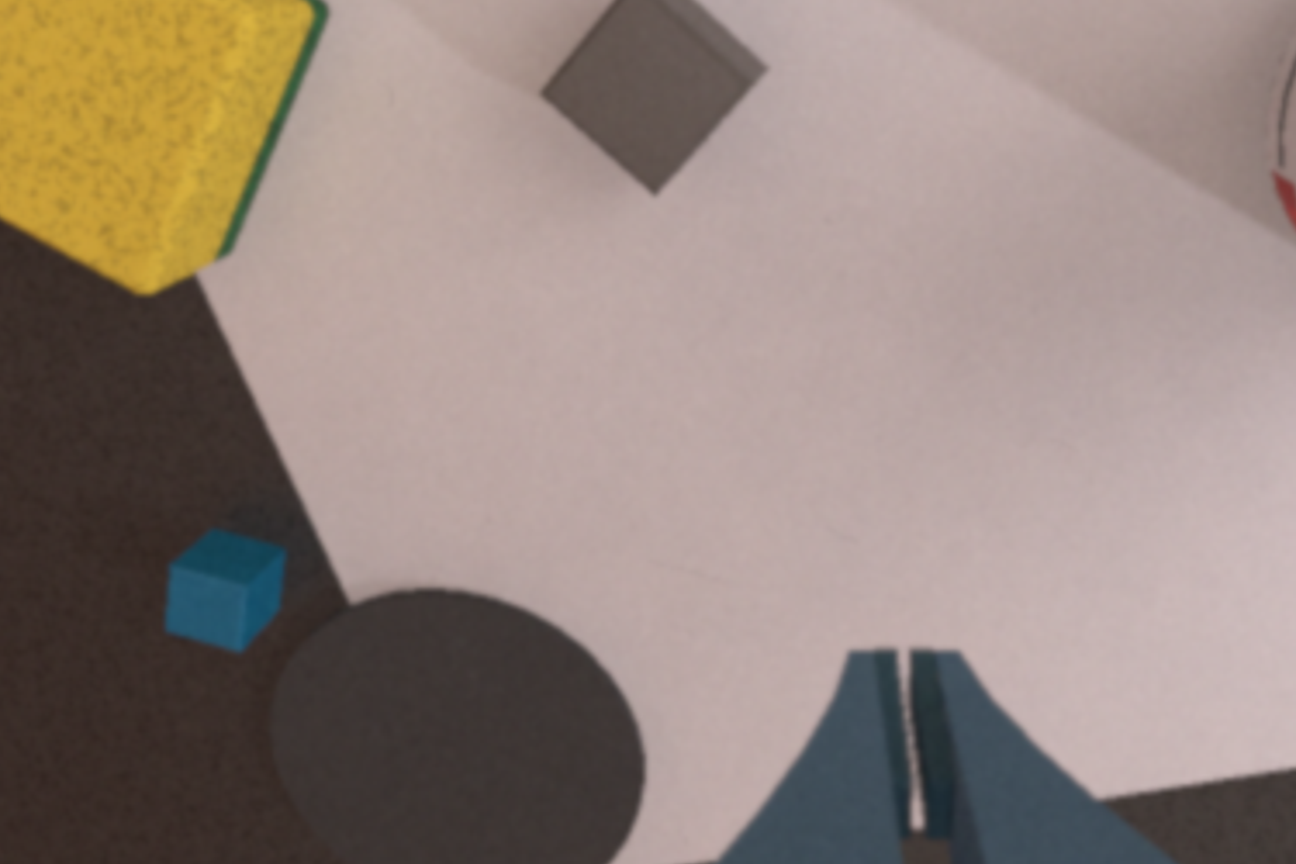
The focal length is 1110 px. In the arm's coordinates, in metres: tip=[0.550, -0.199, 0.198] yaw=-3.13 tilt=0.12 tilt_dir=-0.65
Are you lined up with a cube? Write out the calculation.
Cube: pixel (226, 589)
Spot straight below the gripper: (902, 279)
Offset right in the picture ≈ -0.148 m
Offset up in the picture ≈ -0.070 m
Picture right, in the arm's axes = (cos(yaw), sin(yaw)) = (cos(-3.13), sin(-3.13)) = (-1.000, -0.012)
Picture up, in the arm's axes = (-sin(yaw), cos(yaw)) = (0.012, -1.000)
Move = offset right * picture right + offset up * picture up = -0.148 * (-1.000, -0.012) + (-0.070) * (0.012, -1.000) = (0.147, 0.072) m
New position = tip + move = (0.550, -0.199) + (0.147, 0.072) = (0.697, -0.127) m
Length of the move = sqrt(0.147^2 + 0.072^2) = 0.164 m
Lined up (within 0.02 m)? 0.164 >= 0.02, so no
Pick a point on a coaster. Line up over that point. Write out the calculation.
Coaster: pixel (457, 748)
Spot straight below the gripper: (902, 279)
Offset right in the picture ≈ -0.104 m
Offset up in the picture ≈ -0.122 m
Picture right, in the arm's axes = (cos(yaw), sin(yaw)) = (cos(-3.13), sin(-3.13)) = (-1.000, -0.012)
Picture up, in the arm's axes = (-sin(yaw), cos(yaw)) = (0.012, -1.000)
Move = offset right * picture right + offset up * picture up = -0.104 * (-1.000, -0.012) + (-0.122) * (0.012, -1.000) = (0.103, 0.123) m
New position = tip + move = (0.550, -0.199) + (0.103, 0.123) = (0.653, -0.076) m
Length of the move = sqrt(0.103^2 + 0.123^2) = 0.160 m
Lined up already (within 0.02 m)? 0.160 >= 0.02, so no
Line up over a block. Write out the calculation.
Block: pixel (654, 77)
Spot straight below the gripper: (902, 279)
Offset right in the picture ≈ -0.043 m
Offset up in the picture ≈ 0.045 m
Picture right, in the arm's axes = (cos(yaw), sin(yaw)) = (cos(-3.13), sin(-3.13)) = (-1.000, -0.012)
Picture up, in the arm's axes = (-sin(yaw), cos(yaw)) = (0.012, -1.000)
Move = offset right * picture right + offset up * picture up = -0.043 * (-1.000, -0.012) + 0.045 * (0.012, -1.000) = (0.044, -0.044) m
New position = tip + move = (0.550, -0.199) + (0.044, -0.044) = (0.594, -0.243) m
Length of the move = sqrt(0.044^2 + (-0.044)^2) = 0.062 m
Lined up already (within 0.02 m)? 0.062 >= 0.02, so no
